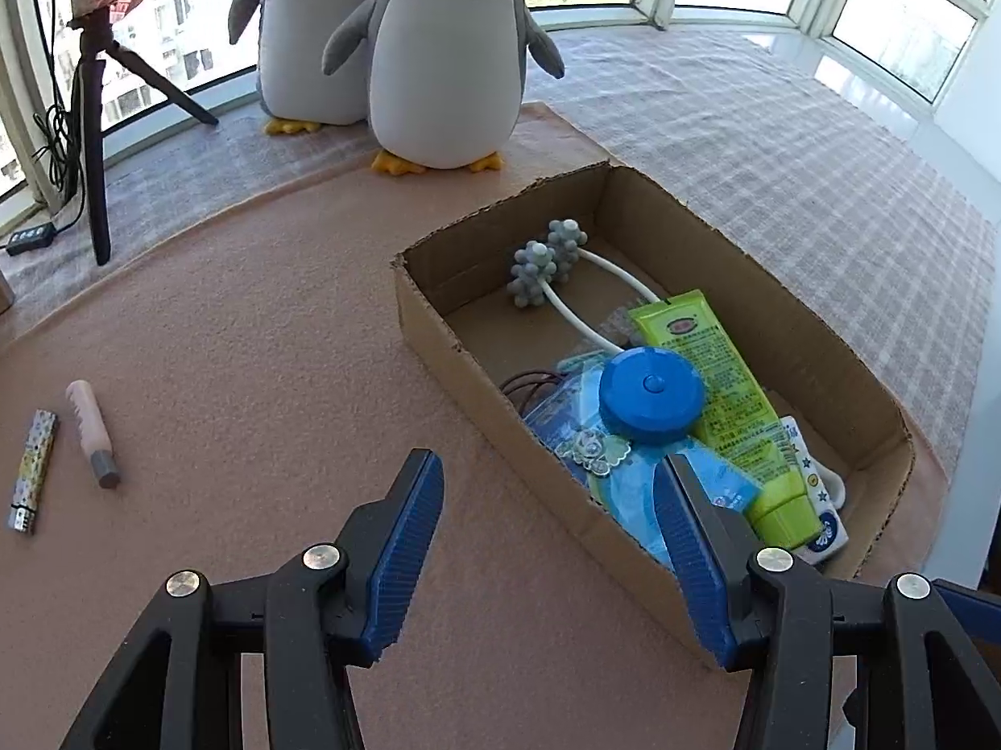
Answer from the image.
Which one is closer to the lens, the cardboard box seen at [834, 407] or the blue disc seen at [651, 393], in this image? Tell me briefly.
The blue disc.
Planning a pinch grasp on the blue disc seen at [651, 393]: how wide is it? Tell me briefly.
About 0.049 m, judging by the image.
